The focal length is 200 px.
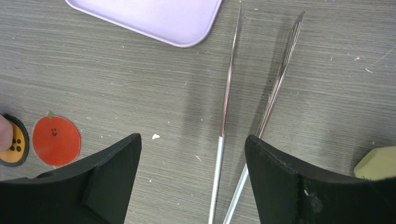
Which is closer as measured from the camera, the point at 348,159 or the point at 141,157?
the point at 348,159

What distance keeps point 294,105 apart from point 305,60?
5.4 centimetres

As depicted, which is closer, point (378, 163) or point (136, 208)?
point (378, 163)

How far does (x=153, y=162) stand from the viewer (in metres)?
0.278

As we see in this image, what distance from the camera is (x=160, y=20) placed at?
0.261m

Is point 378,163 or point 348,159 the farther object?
point 348,159

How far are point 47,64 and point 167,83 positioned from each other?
192 millimetres

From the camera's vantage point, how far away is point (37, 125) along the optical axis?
31.2cm

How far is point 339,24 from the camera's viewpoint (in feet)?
0.737

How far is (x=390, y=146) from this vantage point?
0.222 meters

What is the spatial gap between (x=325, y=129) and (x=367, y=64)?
0.274 ft

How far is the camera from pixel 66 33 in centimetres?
29.3

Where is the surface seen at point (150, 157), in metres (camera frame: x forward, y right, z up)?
(0.279, -0.063, -0.060)

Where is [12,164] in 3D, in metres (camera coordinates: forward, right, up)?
(0.324, -0.296, -0.081)

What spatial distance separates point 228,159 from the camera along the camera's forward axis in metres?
0.258

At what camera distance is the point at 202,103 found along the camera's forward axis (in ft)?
0.854
